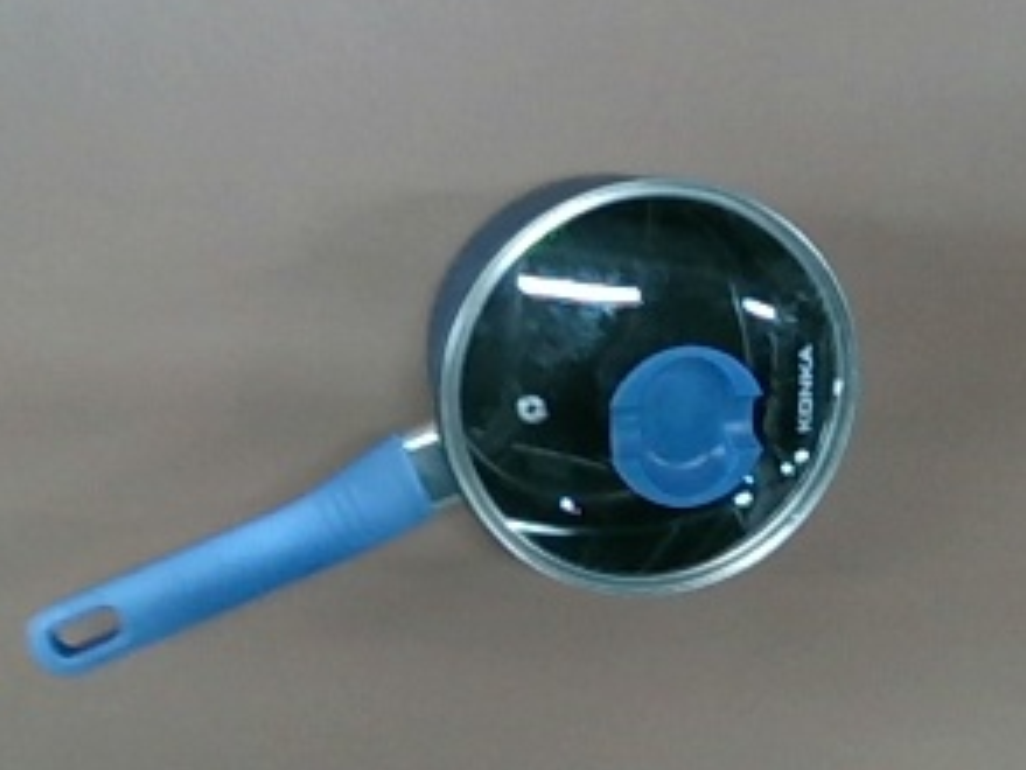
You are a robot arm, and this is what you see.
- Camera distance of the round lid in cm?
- 53.4 centimeters
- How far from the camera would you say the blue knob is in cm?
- 50.2 centimeters
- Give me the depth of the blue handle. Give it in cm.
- 53.7 centimeters
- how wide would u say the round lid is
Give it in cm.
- 17.3 centimeters
